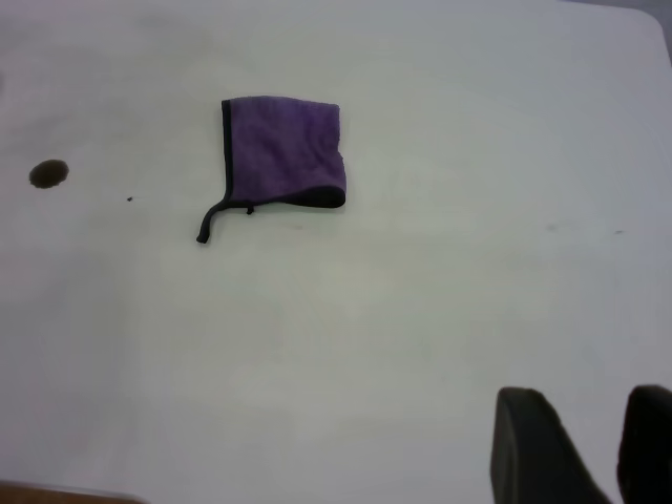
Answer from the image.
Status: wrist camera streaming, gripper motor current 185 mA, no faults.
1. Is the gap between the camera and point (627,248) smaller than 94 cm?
Yes
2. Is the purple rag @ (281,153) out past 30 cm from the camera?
Yes
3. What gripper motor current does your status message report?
The status message reports a gripper motor current of 185 mA.
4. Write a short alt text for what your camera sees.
A purple cloth with black edging lies on a mostly bare white table, with dark gripper fingers at the lower right.
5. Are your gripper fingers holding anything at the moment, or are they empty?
Empty
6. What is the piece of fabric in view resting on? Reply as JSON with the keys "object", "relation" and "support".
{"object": "cloth", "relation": "on", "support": "white tabletop"}
